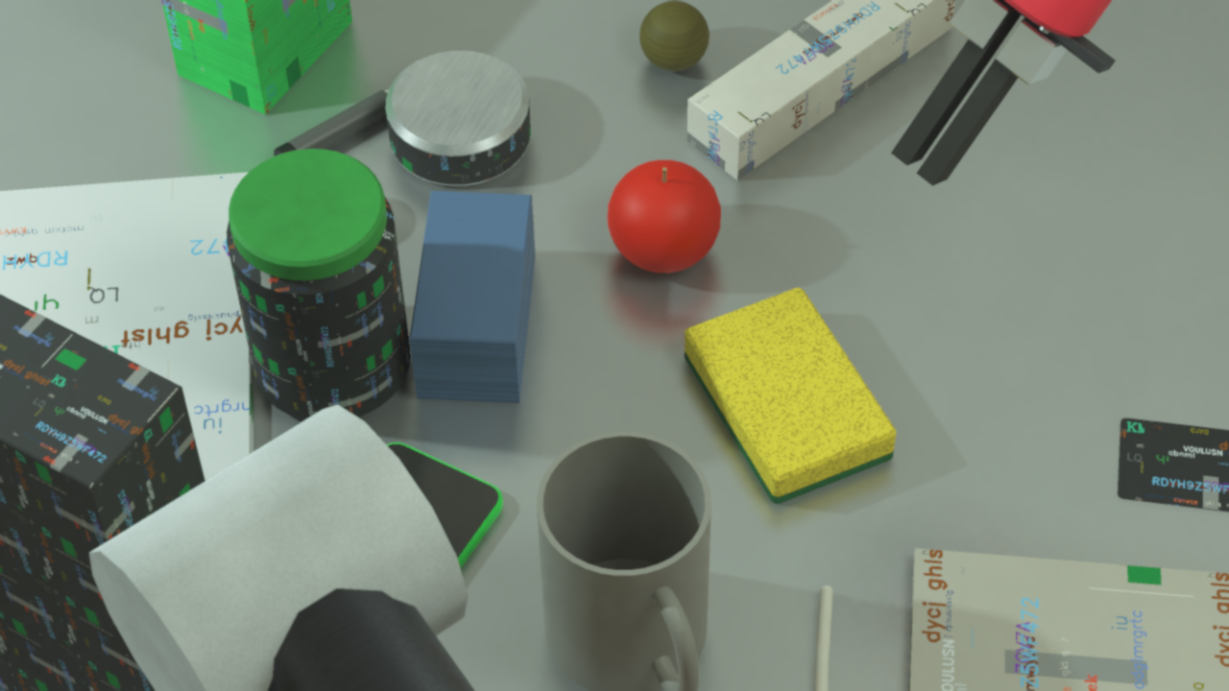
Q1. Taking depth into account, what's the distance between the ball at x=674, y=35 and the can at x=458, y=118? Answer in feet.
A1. 0.5 ft

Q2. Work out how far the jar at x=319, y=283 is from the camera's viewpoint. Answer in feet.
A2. 4.2 ft

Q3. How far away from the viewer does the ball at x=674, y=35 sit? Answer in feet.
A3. 4.9 ft

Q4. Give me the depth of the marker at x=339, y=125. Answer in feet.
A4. 4.9 ft

